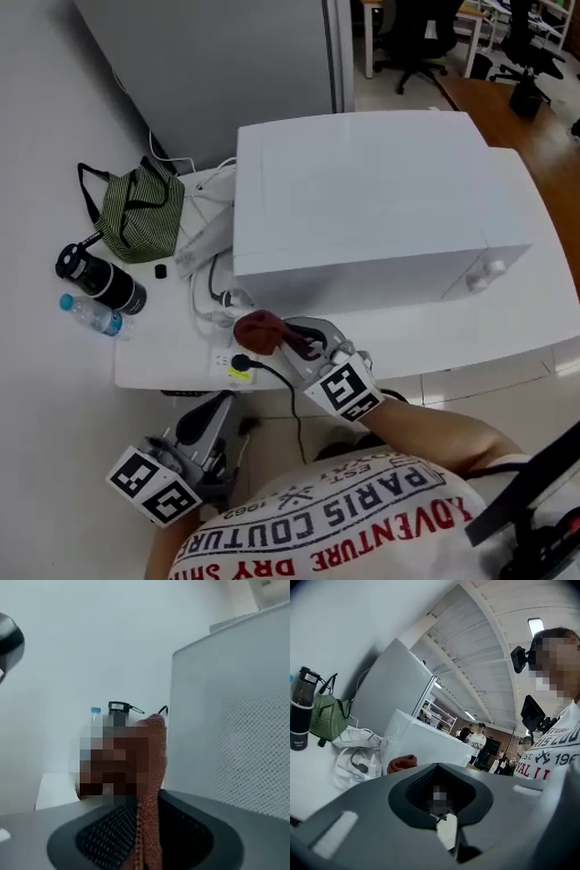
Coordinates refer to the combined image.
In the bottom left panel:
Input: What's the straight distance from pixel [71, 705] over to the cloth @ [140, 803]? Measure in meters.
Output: approx. 0.464 meters
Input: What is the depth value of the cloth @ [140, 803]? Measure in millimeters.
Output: approx. 100 millimeters
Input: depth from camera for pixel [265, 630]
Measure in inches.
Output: approx. 3.0 inches
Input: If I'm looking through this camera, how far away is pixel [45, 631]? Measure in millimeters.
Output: approx. 416 millimeters
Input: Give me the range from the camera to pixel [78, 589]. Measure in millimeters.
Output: approx. 456 millimeters
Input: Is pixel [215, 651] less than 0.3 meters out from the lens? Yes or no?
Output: yes
